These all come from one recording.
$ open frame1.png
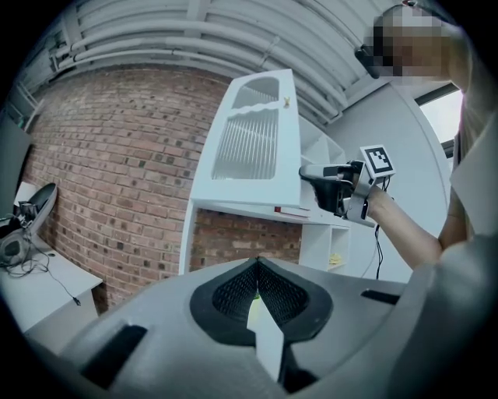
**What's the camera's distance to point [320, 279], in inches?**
about 2.5 inches

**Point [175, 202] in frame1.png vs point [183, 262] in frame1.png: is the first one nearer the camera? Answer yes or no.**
no

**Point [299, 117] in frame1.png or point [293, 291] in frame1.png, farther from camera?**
point [299, 117] in frame1.png

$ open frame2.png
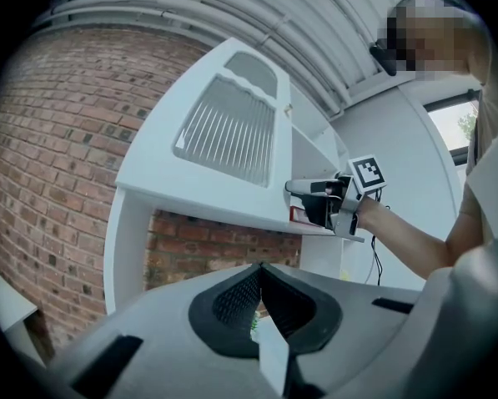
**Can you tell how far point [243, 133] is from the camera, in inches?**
about 9.4 inches

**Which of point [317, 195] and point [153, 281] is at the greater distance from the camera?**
point [153, 281]

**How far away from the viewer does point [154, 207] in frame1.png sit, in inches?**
about 20.3 inches

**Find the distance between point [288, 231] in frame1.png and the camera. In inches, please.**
about 32.4 inches

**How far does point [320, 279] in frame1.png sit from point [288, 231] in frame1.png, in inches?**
about 31.9 inches

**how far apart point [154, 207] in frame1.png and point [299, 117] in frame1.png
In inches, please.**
about 39.6 inches

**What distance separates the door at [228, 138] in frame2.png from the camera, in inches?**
about 8.6 inches

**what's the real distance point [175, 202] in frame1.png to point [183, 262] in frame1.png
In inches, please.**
about 15.1 inches

